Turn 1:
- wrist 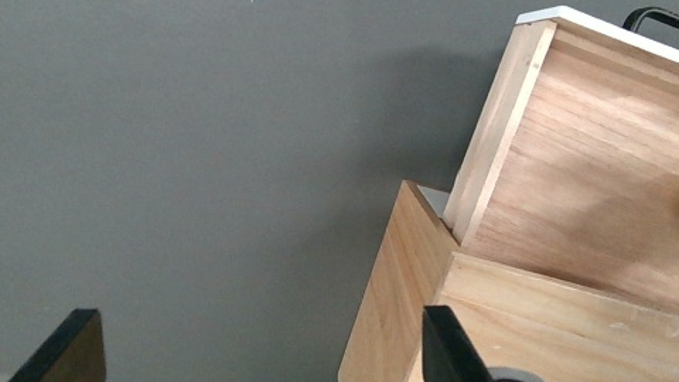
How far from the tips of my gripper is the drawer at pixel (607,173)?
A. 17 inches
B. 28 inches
A
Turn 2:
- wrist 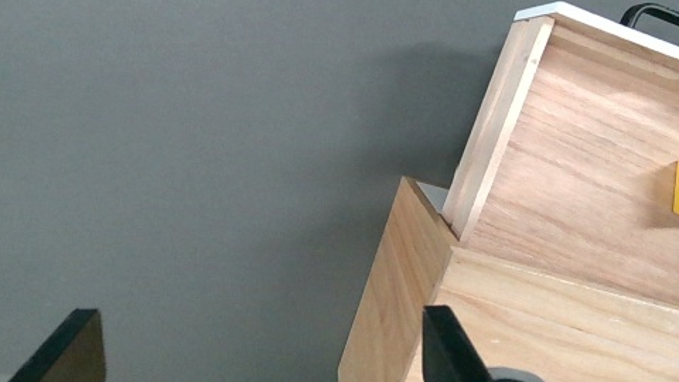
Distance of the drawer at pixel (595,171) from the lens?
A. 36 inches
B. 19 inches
B
